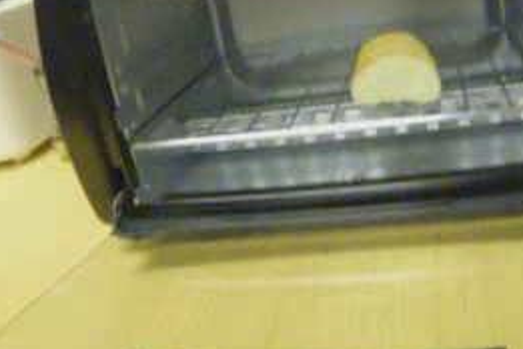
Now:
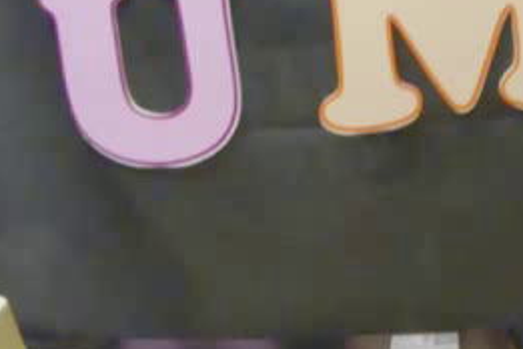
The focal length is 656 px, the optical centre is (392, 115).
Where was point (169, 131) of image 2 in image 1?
out of view
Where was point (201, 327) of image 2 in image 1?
hidden
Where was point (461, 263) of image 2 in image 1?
out of view
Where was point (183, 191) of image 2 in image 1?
out of view
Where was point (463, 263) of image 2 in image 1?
out of view
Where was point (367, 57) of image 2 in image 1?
out of view
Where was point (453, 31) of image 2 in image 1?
out of view
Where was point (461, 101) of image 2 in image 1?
out of view
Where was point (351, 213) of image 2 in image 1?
out of view
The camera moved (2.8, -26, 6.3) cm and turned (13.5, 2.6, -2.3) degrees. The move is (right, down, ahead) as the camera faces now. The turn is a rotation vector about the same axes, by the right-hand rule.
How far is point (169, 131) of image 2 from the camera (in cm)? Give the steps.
In image 1: out of view, so can't triangulate
Estimated depth ~ 76.0 cm
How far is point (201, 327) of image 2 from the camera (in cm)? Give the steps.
In image 1: hidden, so can't triangulate
Estimated depth ~ 78.9 cm
